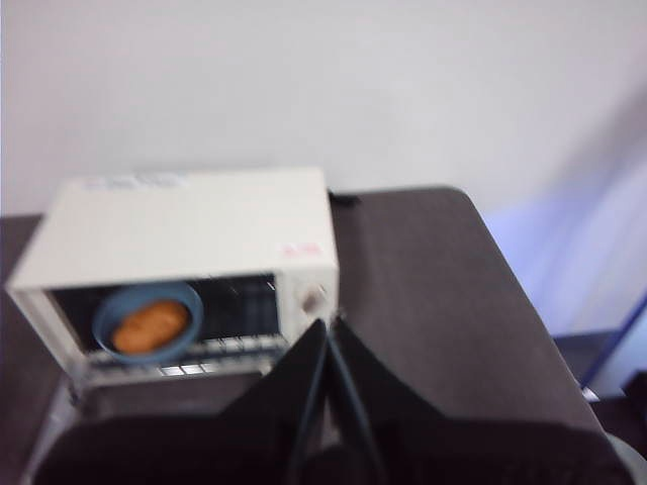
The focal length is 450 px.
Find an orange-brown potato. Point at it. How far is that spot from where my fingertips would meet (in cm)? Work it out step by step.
Where the fingertips would meet: at (331, 328), depth ≈ 13.4 cm
Orange-brown potato: at (156, 323), depth ≈ 53.3 cm
Forward = object depth - fingertip depth = 53.3 - 13.4 = 39.9 cm
Right of the fingertips ≈ -20.4 cm
Down from the fingertips ≈ 7.1 cm
Distance = √(forward² + right² + down²) = √(39.9² + (-20.4)² + 7.1²) = 45.4 cm
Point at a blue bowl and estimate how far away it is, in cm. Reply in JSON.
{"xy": [135, 297], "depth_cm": 56.5}
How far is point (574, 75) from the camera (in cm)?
84.5
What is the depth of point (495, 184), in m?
1.02
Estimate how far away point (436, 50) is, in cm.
77.3
